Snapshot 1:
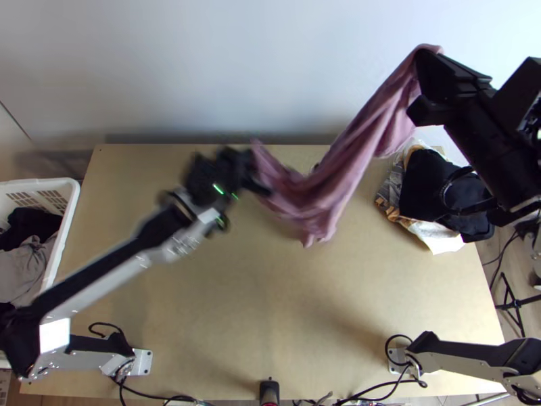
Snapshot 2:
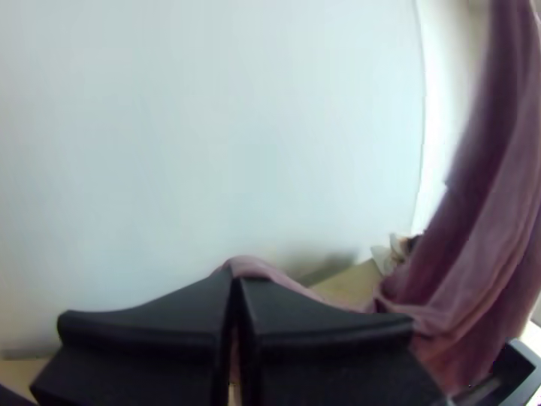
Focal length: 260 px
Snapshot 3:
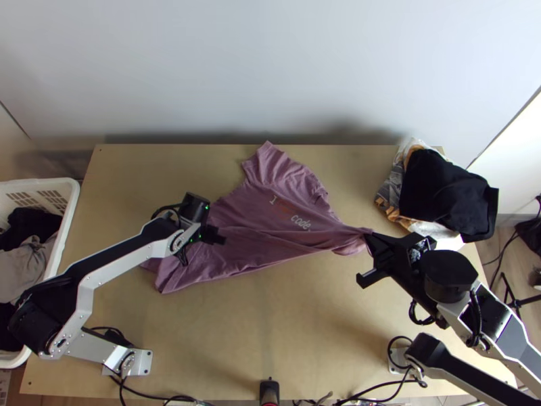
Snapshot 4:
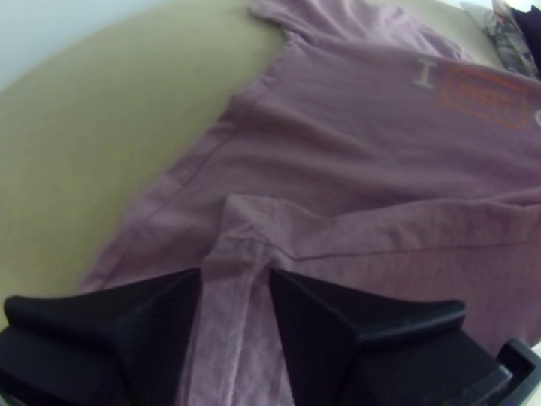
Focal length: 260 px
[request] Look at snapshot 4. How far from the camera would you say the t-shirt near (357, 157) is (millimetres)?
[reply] The depth of the t-shirt near (357, 157) is 160 millimetres.
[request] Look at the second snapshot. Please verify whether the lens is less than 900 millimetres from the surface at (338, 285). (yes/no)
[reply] yes
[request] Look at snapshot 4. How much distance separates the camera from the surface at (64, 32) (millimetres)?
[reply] The camera is separated from the surface at (64, 32) by 261 millimetres.
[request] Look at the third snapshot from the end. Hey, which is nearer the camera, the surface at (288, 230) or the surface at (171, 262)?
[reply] Measured from the camera, the closer of the surface at (288, 230) and the surface at (171, 262) is the surface at (171, 262).
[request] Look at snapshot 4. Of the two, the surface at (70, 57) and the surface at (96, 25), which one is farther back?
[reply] Between the surface at (70, 57) and the surface at (96, 25), the more distant from the lens is the surface at (96, 25).
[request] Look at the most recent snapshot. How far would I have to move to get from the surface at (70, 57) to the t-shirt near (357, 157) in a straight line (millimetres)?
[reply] The actual distance between the surface at (70, 57) and the t-shirt near (357, 157) is close to 329 millimetres.
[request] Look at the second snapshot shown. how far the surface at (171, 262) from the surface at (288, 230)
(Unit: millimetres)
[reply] The straight-line distance between the surface at (171, 262) and the surface at (288, 230) is 302 millimetres.
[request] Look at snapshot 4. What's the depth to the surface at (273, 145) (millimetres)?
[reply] The distance between the lens and the surface at (273, 145) is 164 millimetres.
